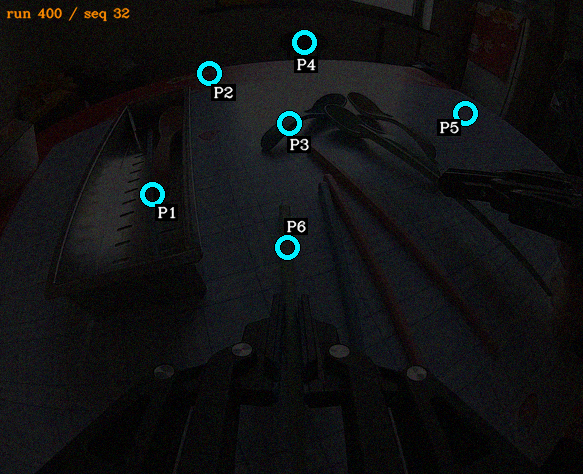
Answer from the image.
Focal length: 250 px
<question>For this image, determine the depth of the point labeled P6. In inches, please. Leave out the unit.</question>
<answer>6.0</answer>
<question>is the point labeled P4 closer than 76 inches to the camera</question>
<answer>yes</answer>
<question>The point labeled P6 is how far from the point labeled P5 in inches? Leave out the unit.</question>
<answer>19.5</answer>
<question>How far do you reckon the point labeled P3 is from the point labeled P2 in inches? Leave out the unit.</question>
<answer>15.5</answer>
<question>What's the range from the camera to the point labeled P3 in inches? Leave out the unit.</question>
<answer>9.1</answer>
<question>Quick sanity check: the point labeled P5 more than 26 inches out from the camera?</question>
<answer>no</answer>
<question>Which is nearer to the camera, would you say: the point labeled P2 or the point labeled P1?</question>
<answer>point labeled P1</answer>
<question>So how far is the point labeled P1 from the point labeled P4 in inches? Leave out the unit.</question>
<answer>49.2</answer>
